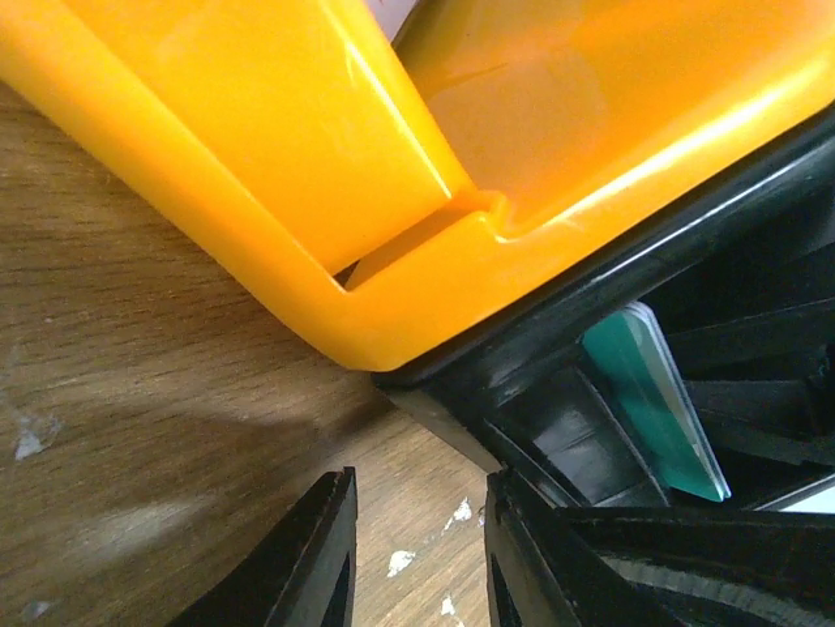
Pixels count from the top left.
Operator: If the jaws kept going straight ahead, would they pass within 2 cm of the teal credit card seen at (624, 345)? Reply YES or NO.
Robot: NO.
